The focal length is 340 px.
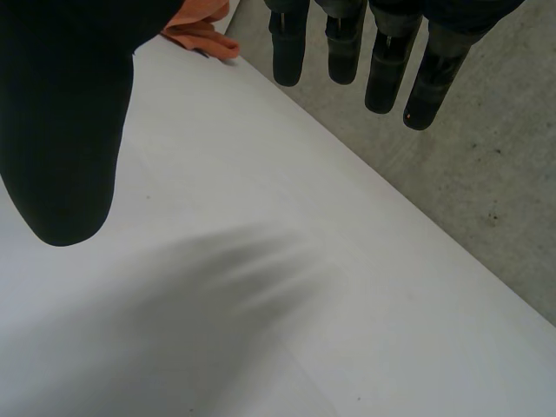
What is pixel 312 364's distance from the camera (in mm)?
223

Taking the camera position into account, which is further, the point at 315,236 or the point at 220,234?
the point at 315,236

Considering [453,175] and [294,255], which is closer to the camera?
[294,255]

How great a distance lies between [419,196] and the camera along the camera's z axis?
2.249 feet

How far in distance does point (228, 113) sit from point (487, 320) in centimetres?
44.6

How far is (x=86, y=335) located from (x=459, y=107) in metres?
0.679

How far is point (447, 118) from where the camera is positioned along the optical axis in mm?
641

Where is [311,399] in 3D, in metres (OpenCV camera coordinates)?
(0.022, 0.115, 0.202)

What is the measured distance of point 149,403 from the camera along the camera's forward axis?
6.04 inches

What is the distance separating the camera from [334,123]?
77.5 cm

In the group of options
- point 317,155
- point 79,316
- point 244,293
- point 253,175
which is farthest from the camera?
point 317,155

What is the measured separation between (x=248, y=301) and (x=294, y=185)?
21.5cm

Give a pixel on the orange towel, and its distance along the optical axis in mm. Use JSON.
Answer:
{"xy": [204, 33], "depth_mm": 682}

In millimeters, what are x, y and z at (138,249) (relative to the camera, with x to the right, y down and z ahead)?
(-87, 28, 217)

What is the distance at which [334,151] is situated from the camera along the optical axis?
662 mm

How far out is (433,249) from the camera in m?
0.534

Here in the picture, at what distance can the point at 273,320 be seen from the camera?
234 mm

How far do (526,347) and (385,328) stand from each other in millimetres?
278
